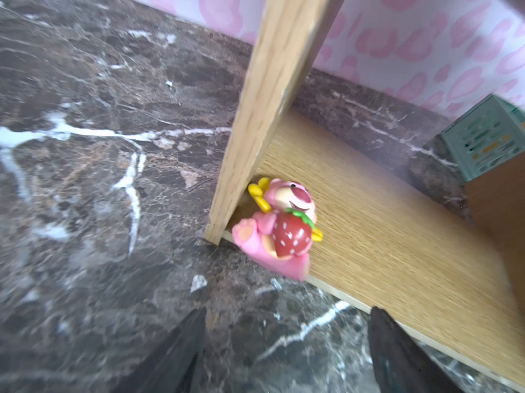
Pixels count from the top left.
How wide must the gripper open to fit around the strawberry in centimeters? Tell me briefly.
The true width of the strawberry is 2.0 cm.
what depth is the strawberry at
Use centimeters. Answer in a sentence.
The photo places the strawberry at a depth of 11.3 cm.
